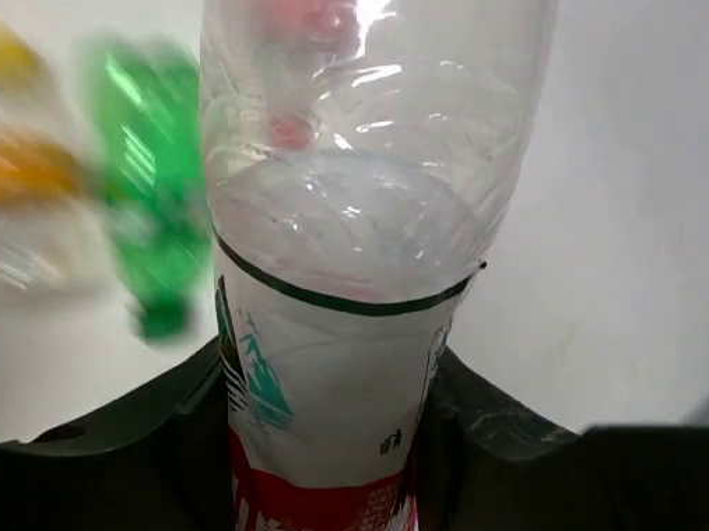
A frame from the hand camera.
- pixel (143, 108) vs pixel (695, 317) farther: Pixel (695, 317)
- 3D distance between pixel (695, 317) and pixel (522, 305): 12.8 cm
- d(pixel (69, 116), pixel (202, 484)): 29.5 cm
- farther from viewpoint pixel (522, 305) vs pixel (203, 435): Pixel (522, 305)
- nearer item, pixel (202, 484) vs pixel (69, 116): Pixel (202, 484)
